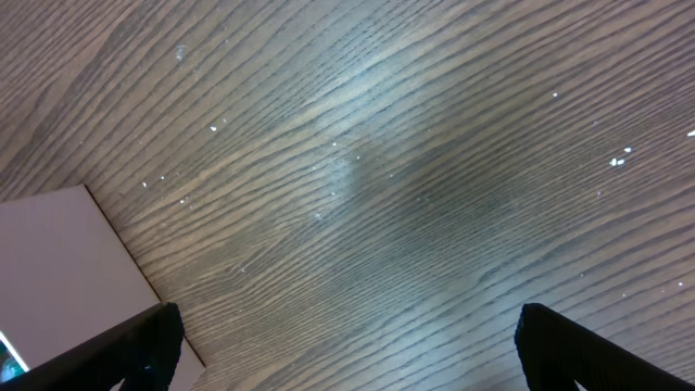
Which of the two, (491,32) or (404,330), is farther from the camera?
(404,330)

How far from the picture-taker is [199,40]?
24.2cm

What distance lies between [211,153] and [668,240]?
31.3cm

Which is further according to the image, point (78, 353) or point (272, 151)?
point (272, 151)

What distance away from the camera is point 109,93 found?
26.2 cm

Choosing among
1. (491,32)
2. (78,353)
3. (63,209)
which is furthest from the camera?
(63,209)

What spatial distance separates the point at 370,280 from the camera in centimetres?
26.3

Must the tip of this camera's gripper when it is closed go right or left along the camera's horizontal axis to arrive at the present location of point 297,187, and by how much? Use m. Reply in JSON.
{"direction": "left", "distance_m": 0.034}

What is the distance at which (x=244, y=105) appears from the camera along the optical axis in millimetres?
248

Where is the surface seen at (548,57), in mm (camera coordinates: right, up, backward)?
(123, 83, -211)

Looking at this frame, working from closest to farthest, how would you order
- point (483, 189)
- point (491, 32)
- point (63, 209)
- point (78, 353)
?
point (78, 353) → point (491, 32) → point (483, 189) → point (63, 209)

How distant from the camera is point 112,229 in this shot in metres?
0.29

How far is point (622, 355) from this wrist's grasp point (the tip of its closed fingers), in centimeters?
6.0

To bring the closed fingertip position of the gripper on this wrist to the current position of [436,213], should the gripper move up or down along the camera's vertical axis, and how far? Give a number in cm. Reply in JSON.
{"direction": "up", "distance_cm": 2.2}

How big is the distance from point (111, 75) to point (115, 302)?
168mm

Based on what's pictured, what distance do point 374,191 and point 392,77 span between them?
7.7cm

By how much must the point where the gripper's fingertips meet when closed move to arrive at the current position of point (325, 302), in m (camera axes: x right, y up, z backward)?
(-0.015, -0.049, -0.178)

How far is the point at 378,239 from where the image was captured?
0.834 feet

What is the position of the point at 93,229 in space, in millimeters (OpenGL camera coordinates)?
(-195, -28, -272)

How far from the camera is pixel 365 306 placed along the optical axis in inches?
10.56

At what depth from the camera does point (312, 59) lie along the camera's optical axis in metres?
0.23

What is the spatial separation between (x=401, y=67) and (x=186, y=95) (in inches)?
6.03

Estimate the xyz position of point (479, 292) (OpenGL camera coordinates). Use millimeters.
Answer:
(97, -70, -251)

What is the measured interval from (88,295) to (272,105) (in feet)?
0.60

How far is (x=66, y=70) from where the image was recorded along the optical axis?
10.37 inches

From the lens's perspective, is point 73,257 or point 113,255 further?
point 113,255

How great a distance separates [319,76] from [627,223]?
0.22m
